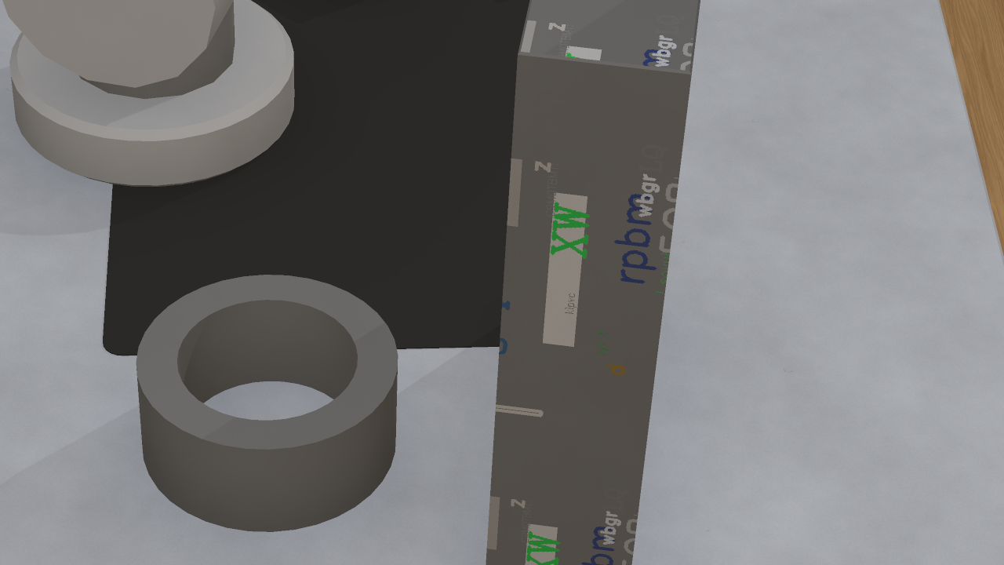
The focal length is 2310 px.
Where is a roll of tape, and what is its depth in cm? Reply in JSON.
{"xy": [272, 454], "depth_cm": 93.4}
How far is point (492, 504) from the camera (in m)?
0.881
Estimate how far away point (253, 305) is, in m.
1.004
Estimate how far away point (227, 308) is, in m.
0.999
